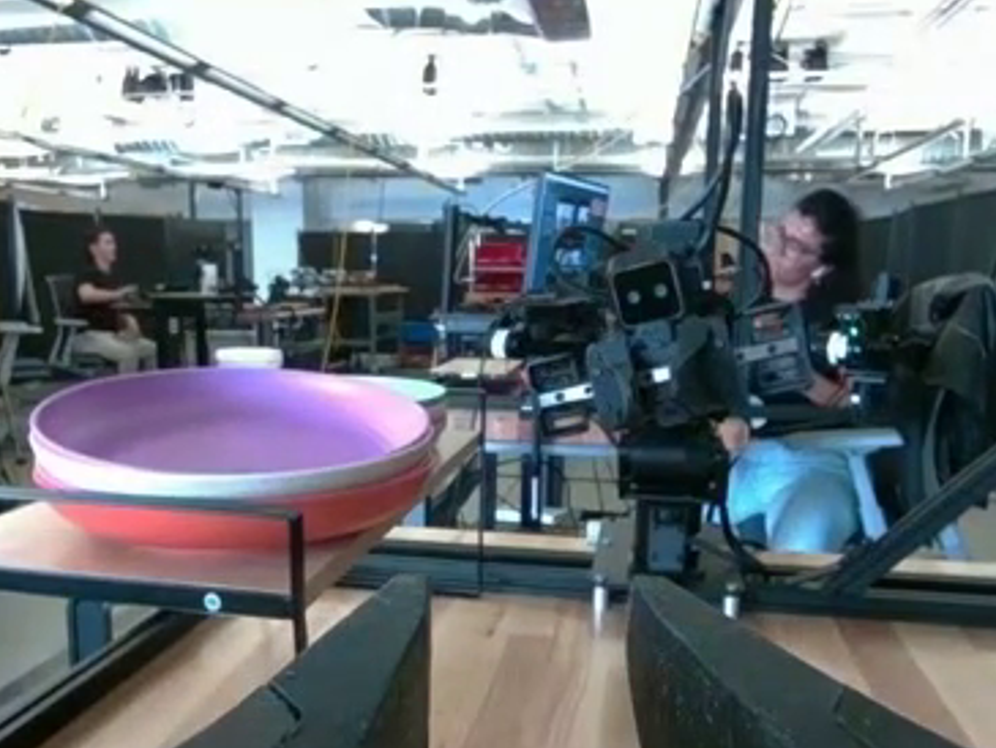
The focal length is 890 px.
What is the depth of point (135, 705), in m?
0.573
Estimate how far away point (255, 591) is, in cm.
36.0
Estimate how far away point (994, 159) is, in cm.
453.4
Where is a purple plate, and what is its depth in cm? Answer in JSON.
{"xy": [197, 429], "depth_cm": 48.0}
